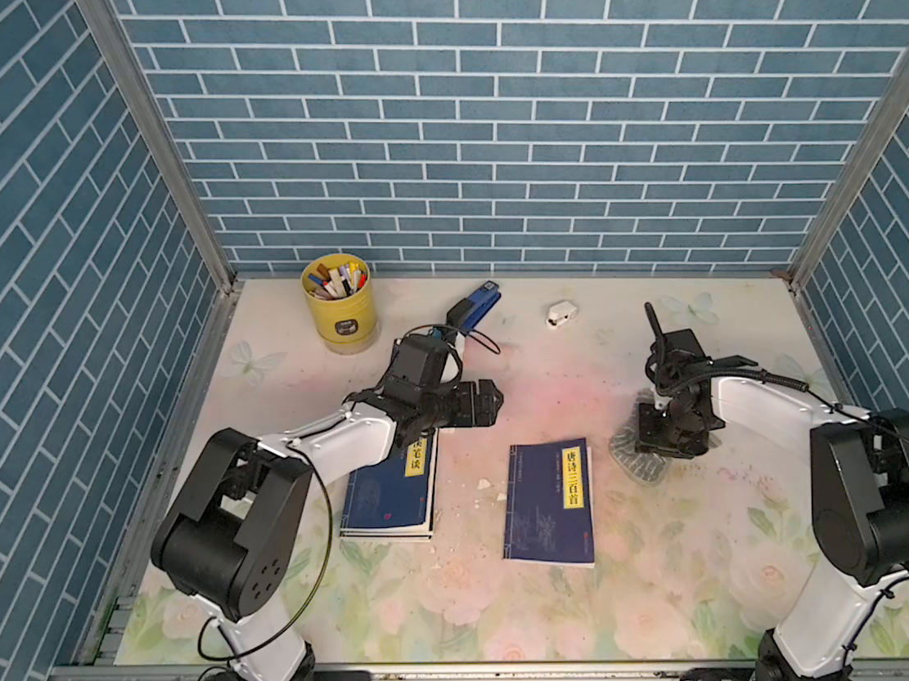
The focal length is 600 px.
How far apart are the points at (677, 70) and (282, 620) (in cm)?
91.9
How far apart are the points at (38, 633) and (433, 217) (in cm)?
85.5
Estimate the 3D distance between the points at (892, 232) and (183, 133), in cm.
119.8
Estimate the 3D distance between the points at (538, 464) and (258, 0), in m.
0.799
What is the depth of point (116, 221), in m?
0.911
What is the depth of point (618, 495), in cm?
93.8
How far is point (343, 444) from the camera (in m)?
0.588
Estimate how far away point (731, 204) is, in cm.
114.0
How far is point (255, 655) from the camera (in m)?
0.574
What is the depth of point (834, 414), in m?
0.558
